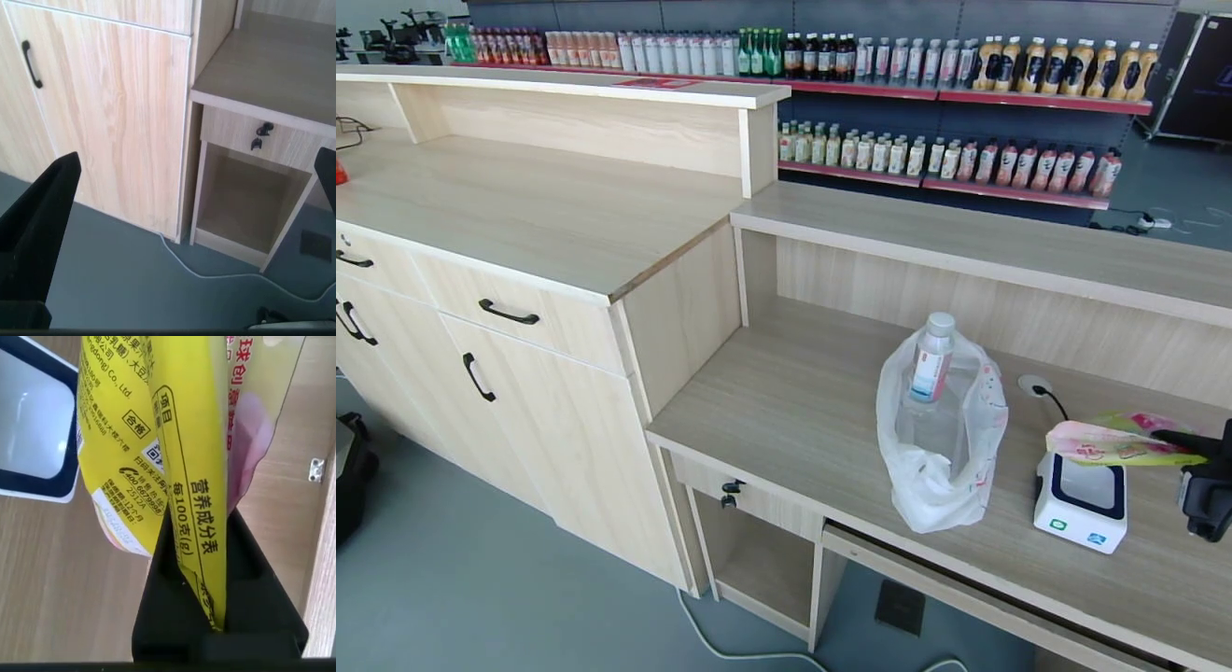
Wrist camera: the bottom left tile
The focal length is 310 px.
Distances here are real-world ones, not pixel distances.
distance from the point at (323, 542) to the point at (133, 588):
10 inches
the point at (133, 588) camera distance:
16 inches
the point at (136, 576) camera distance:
16 inches
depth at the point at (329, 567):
8 inches
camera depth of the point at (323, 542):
8 inches
